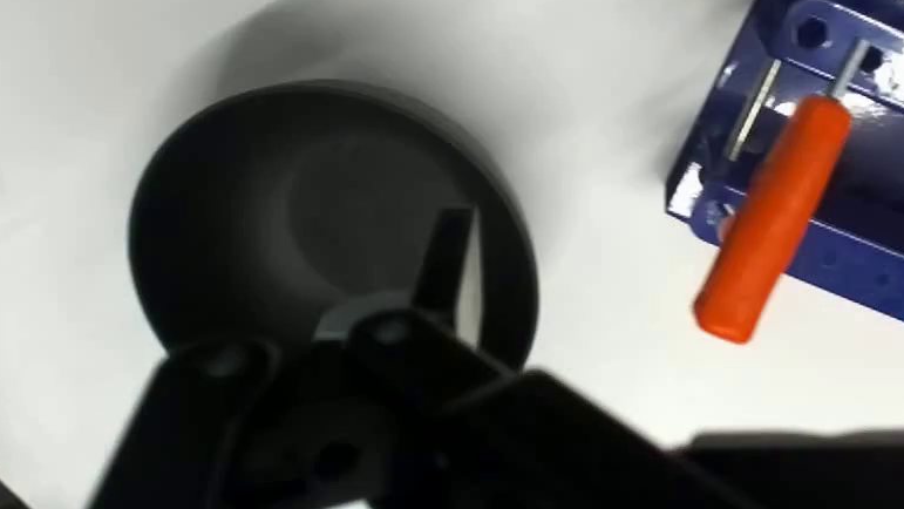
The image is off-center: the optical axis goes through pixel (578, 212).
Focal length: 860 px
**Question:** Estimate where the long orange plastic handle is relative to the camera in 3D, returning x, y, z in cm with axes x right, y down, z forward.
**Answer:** [6.2, 0.4, 28.2]

